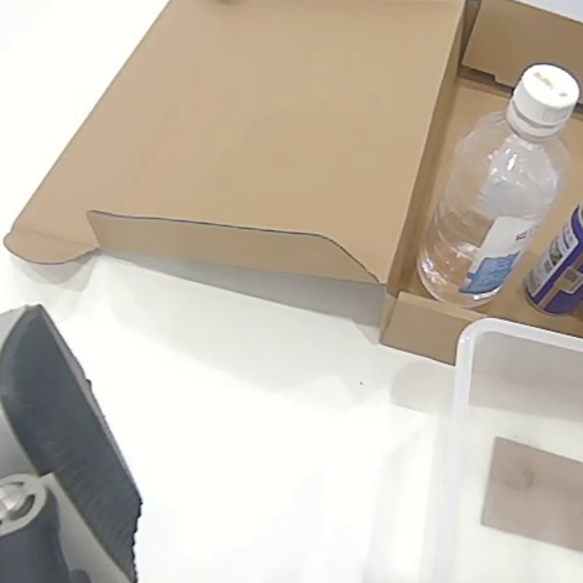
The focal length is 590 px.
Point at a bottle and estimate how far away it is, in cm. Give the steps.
Pixel: (505, 168)
Opposite edges: (451, 167), (553, 204)
Apparent span = sqrt((553 - 451)^2 + (204 - 167)^2) = 109 px
Actual span: about 6.2 cm
Distance = focal length * actual span / apparent span = 590 * 6.2 / 109 = 33.6 cm
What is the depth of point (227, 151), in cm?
44.4
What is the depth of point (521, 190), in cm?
32.6
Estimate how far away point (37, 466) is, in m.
0.09
